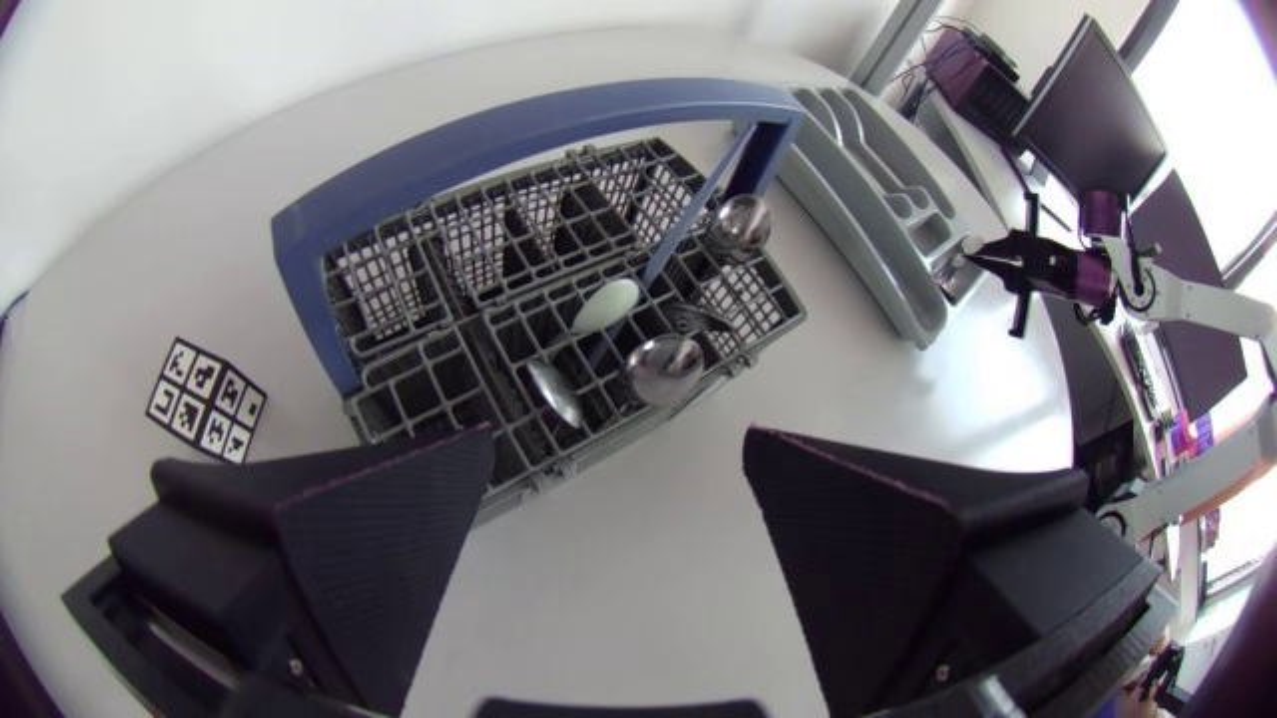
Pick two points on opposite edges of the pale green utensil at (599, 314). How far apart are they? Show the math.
Actual size ≈ 3.0 cm
Endpoints: (578, 336), (634, 279)
Apparent size = √((634 − 578)² + (336 − 279)²) = 80 px
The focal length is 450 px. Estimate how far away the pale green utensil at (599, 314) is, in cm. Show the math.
Depth = focal length × actual size ÷ apparent size = 450 × 3.0 ÷ 80 = 16.9 cm
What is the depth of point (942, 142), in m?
0.94
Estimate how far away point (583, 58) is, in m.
0.52
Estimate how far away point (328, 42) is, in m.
0.36
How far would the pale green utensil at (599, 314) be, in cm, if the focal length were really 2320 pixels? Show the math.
Depth = focal length × actual size ÷ apparent size = 2320 × 3.0 ÷ 80 = 87.0 cm
